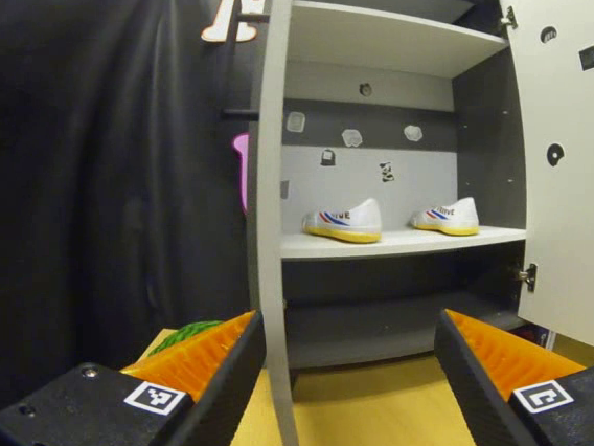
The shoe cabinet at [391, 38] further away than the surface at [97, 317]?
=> no
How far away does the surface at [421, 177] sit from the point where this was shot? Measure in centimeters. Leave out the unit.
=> 75.0
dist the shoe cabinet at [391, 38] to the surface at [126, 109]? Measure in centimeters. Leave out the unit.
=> 71.4
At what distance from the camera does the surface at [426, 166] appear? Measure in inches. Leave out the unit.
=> 29.4
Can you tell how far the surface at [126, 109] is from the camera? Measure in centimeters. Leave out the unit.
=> 79.1
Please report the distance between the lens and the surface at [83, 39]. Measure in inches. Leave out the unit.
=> 19.8
